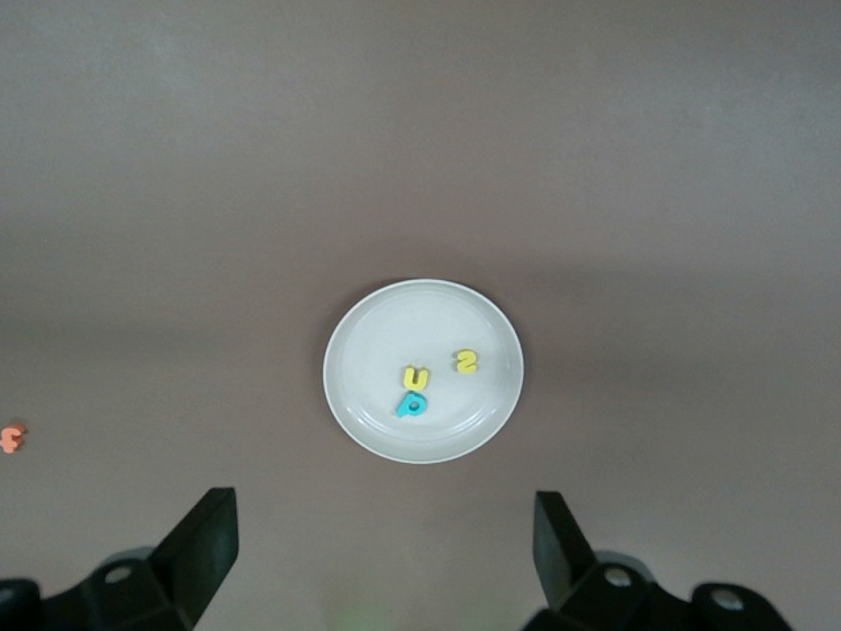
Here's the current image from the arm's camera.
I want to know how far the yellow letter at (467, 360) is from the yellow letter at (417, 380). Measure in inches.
2.2 inches.

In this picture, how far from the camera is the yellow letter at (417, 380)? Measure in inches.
20.6 inches.

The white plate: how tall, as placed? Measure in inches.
0.7 inches.

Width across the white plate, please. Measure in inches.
7.8 inches.

